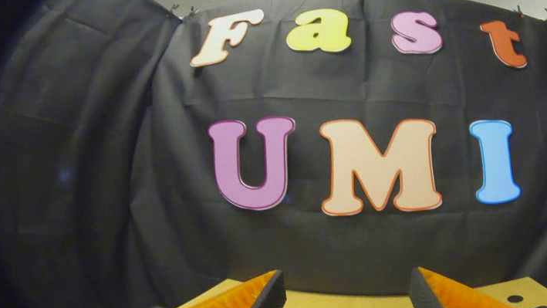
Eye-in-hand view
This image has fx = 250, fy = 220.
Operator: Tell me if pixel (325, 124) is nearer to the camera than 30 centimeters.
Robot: no
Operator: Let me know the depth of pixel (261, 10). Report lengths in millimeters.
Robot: 897 millimeters
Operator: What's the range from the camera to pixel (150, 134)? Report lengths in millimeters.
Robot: 942 millimeters
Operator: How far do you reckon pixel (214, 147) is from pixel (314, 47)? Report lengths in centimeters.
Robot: 50.4 centimeters
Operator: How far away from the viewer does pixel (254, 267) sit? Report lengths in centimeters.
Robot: 73.9 centimeters
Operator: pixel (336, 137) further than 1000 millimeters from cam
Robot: no
